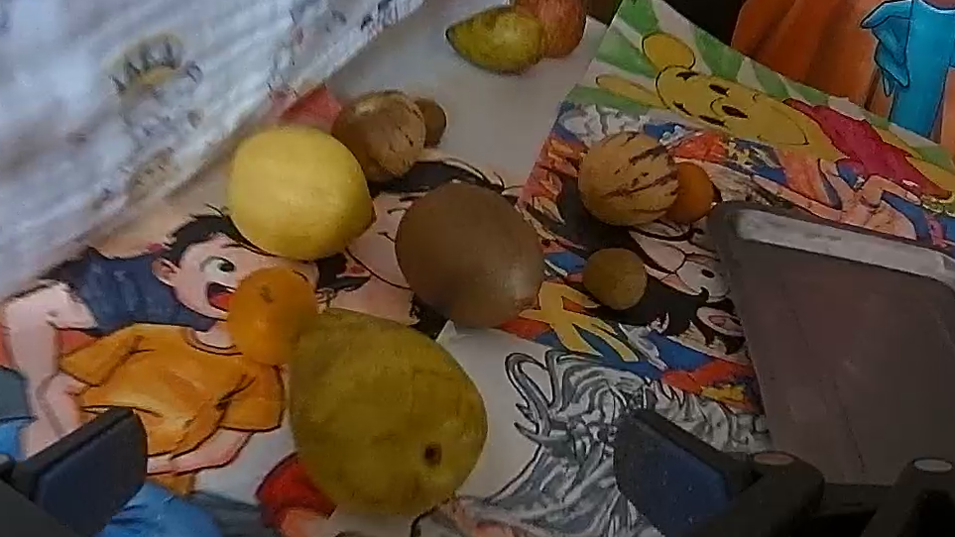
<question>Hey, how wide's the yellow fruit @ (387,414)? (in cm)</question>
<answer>about 5.4 cm</answer>
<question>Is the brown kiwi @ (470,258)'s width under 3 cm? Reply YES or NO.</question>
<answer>NO</answer>
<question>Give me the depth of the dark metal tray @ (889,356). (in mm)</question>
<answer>about 296 mm</answer>
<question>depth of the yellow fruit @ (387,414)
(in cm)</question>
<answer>about 18.1 cm</answer>
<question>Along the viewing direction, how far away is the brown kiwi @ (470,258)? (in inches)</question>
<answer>about 10.6 in</answer>
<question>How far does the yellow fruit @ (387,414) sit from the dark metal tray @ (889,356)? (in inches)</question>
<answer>about 10.8 in</answer>
